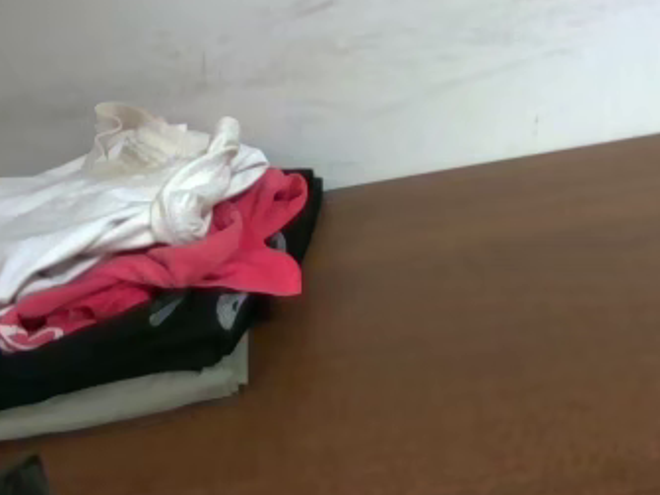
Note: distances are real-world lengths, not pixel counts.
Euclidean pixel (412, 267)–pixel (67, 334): 0.239 metres
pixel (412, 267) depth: 0.480 metres
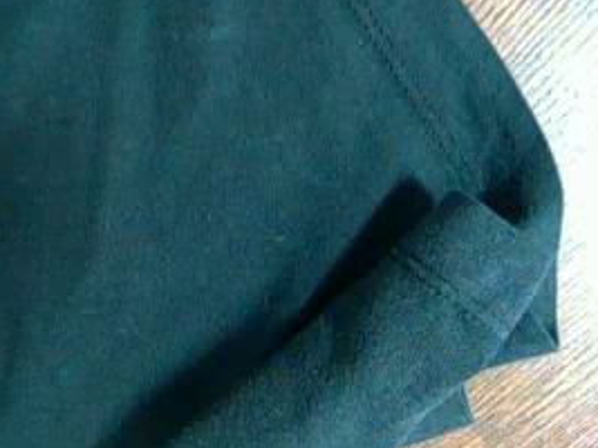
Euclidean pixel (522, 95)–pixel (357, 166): 0.049 metres
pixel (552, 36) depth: 0.203 metres
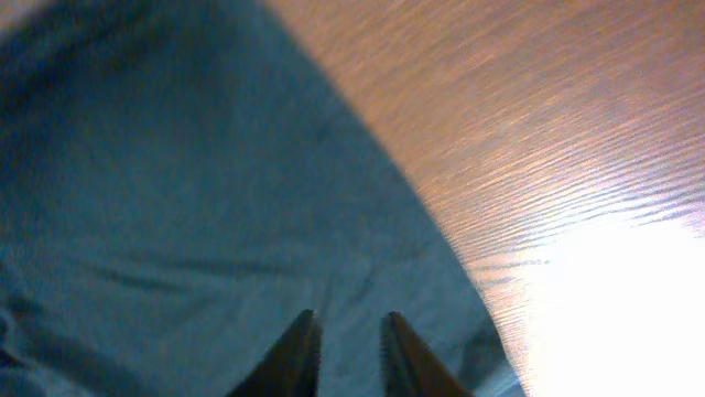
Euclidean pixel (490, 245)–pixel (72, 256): 0.344 metres
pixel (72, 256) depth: 0.309 metres
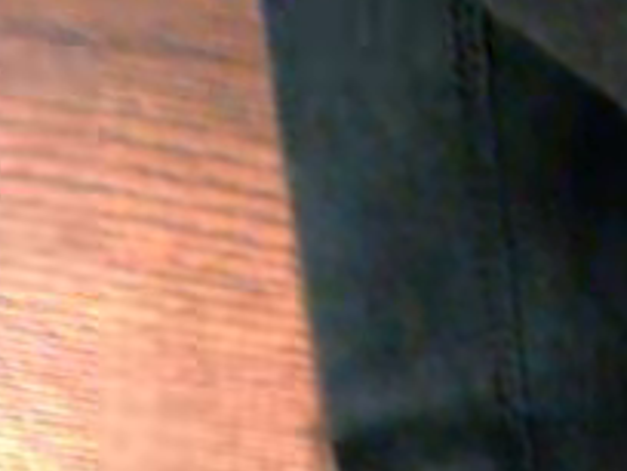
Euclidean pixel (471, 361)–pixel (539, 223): 0.018 metres
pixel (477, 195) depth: 0.114 metres
